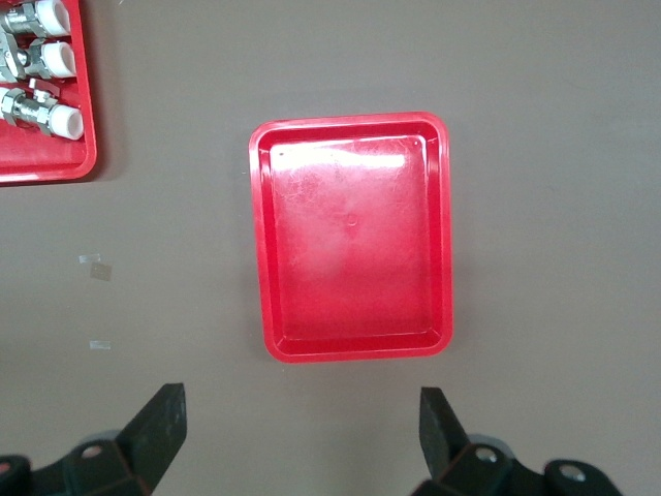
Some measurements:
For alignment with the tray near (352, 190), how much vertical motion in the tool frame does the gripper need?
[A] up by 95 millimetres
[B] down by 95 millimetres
[A] up by 95 millimetres
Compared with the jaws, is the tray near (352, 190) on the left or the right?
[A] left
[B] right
[B] right
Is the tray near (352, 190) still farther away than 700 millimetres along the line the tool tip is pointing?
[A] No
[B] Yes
[A] No
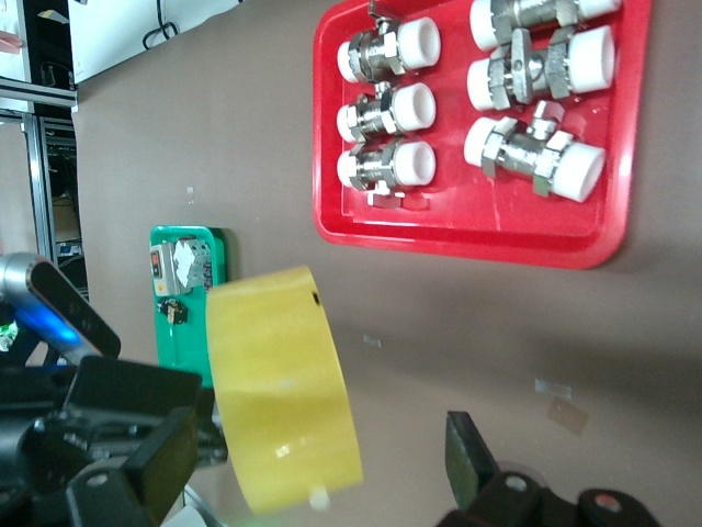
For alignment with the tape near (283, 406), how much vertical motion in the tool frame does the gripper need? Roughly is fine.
Up by 6 millimetres
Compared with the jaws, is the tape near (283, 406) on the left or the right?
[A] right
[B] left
[B] left
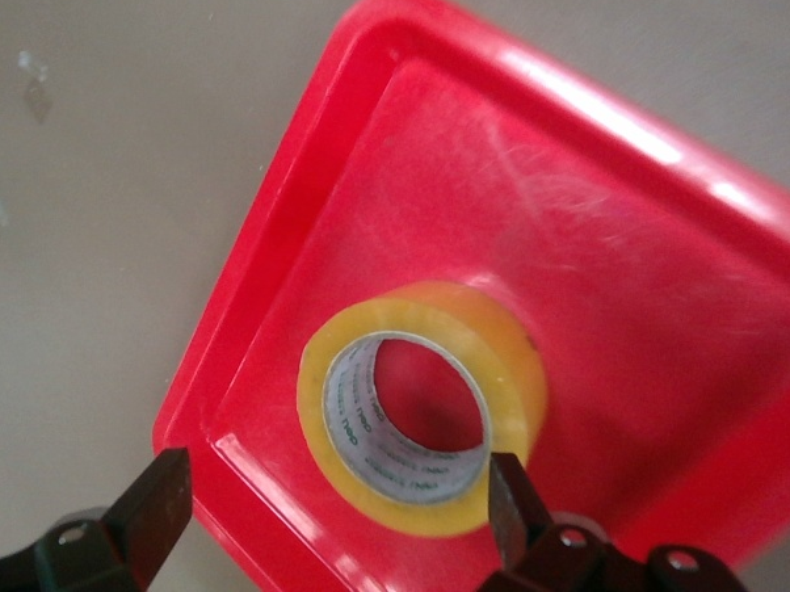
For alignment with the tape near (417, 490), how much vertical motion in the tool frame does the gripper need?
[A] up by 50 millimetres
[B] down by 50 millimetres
[B] down by 50 millimetres
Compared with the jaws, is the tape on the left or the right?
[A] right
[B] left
[A] right
